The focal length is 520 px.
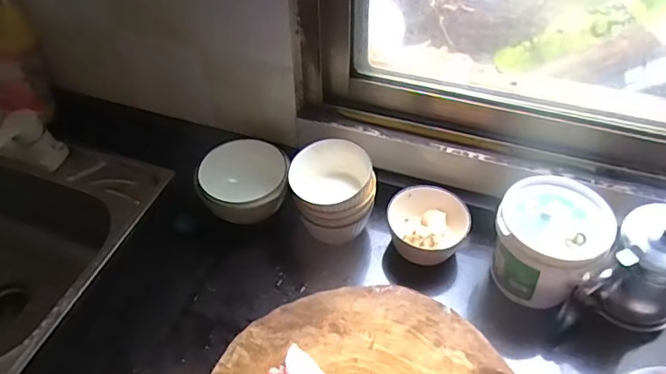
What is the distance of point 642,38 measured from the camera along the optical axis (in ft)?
2.767

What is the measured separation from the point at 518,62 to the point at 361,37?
429mm

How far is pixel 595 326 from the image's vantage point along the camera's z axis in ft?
2.216

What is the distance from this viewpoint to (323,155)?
70.2 centimetres

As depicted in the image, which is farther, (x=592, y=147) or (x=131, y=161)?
(x=131, y=161)

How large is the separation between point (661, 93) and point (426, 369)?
1.951 feet

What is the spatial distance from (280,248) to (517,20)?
2.011 feet

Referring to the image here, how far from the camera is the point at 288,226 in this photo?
72.4 centimetres

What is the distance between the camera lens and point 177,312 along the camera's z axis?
2.246 ft

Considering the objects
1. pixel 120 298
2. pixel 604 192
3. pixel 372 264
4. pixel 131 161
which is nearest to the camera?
pixel 604 192

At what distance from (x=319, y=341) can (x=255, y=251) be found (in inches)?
8.03

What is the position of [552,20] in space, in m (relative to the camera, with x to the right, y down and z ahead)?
(0.398, -0.302, 0.943)

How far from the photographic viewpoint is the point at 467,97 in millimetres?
714

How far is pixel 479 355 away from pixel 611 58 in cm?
58.6

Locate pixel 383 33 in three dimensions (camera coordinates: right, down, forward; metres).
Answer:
(0.083, -0.253, 0.856)

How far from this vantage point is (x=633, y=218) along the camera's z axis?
58.0 cm

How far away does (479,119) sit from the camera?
33.35 inches

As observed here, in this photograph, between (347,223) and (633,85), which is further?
(633,85)

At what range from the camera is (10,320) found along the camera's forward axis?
2.919ft

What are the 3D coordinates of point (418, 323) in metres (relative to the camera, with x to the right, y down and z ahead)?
(0.094, 0.150, 0.568)

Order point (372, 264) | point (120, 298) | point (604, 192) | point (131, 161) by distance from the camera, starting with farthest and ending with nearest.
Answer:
point (131, 161)
point (372, 264)
point (120, 298)
point (604, 192)

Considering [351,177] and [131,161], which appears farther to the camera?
[131,161]

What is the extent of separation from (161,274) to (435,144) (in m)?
0.423
